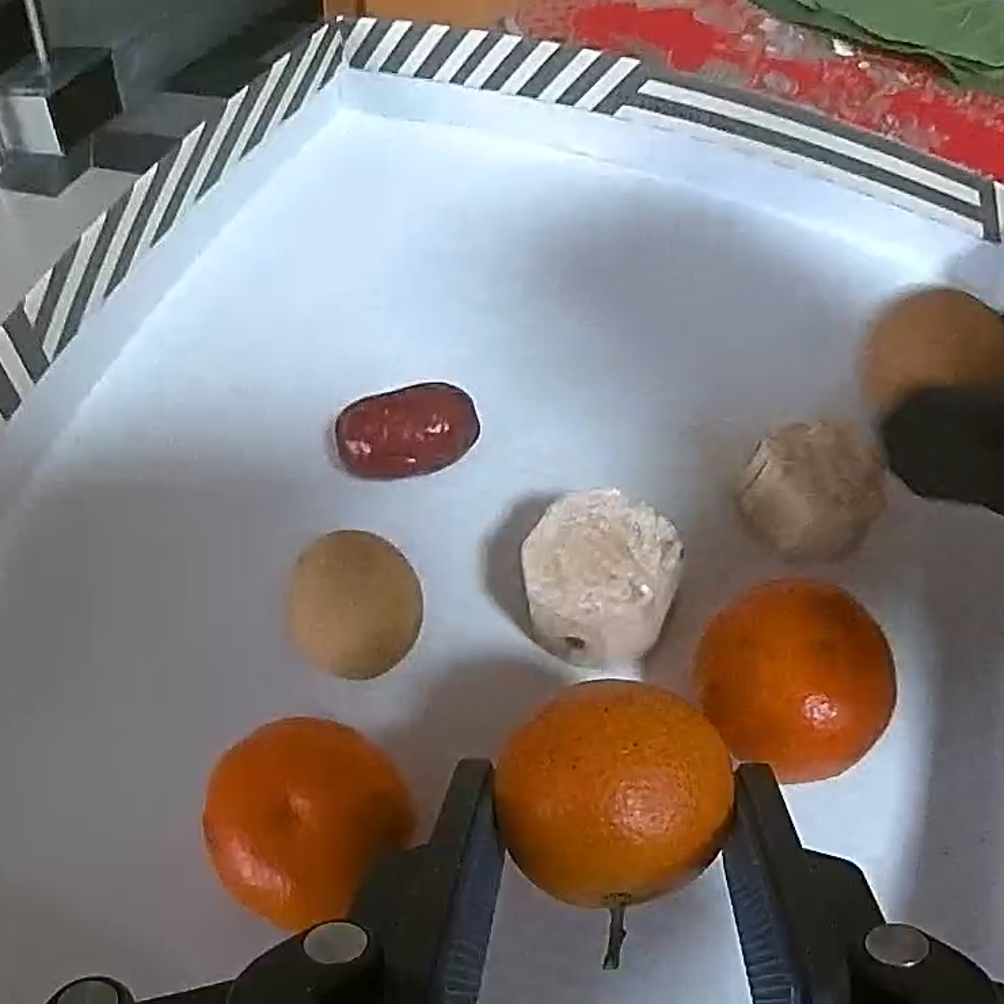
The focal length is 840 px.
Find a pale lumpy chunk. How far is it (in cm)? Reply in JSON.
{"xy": [604, 575], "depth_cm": 14.3}
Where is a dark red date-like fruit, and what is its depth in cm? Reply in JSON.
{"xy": [404, 429], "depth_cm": 16.0}
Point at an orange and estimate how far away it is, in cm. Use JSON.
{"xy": [615, 799], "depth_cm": 10.3}
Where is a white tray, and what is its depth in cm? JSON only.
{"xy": [486, 155], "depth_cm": 22.7}
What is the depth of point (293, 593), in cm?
13.8
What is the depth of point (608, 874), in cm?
10.2
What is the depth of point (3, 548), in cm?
14.6
